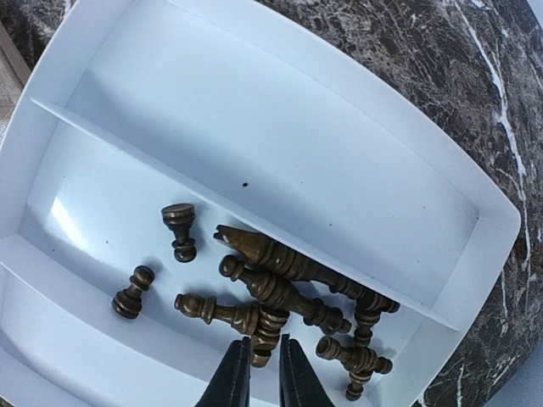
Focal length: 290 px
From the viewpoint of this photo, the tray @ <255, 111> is 0.14 meters away.
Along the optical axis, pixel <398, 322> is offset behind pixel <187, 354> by 0.03 meters.
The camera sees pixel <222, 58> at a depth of 0.13 meters.
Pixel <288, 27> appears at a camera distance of 0.10 meters.
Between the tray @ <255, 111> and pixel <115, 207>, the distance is 0.09 meters.
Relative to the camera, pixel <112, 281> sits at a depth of 0.14 meters.
